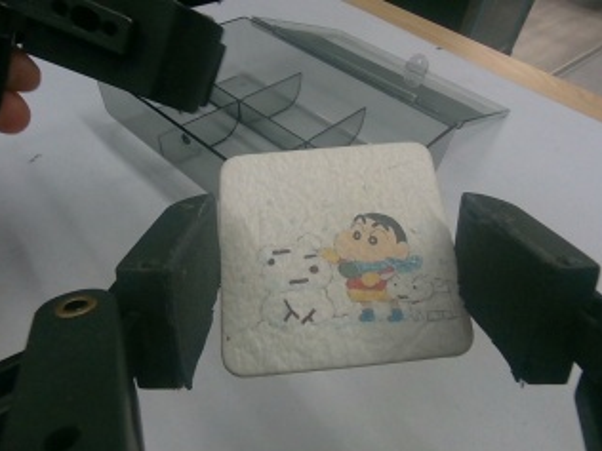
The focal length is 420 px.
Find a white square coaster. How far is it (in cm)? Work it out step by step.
Position in the image: (340, 299)
Endpoints: (221, 267), (453, 248)
Size in the image = sqrt((453 - 221)**2 + (267 - 248)**2) = 233 px
Physical size ~ 5.0 cm
Depth = focal length * physical size / size in the image = 420 * 5.0 / 233 = 9.0 cm
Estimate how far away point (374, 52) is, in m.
0.387
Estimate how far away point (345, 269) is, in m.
0.088
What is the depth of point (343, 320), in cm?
8.4
